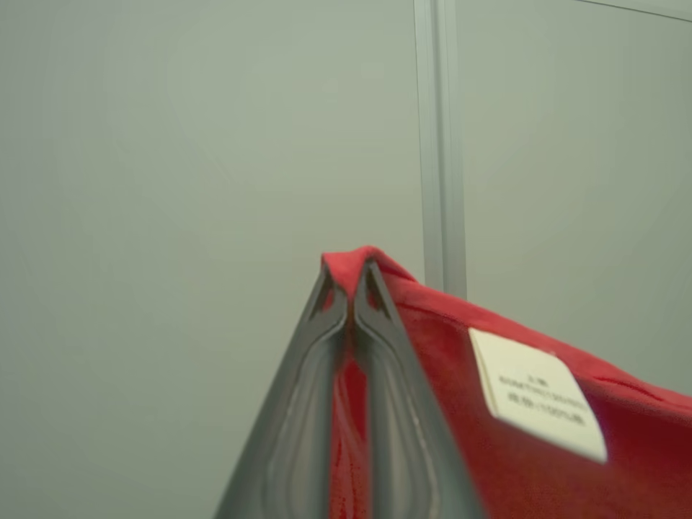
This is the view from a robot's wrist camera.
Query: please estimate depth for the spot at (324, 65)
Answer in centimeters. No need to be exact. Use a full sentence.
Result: The distance between the lens and the spot at (324, 65) is 49 cm.
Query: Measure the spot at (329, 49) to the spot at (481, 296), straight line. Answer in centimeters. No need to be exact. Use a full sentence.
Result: The vector from the spot at (329, 49) to the spot at (481, 296) has a length of 43 cm.
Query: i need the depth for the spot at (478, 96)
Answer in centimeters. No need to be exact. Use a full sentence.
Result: The distance from the camera to the spot at (478, 96) comes out to 55 cm.
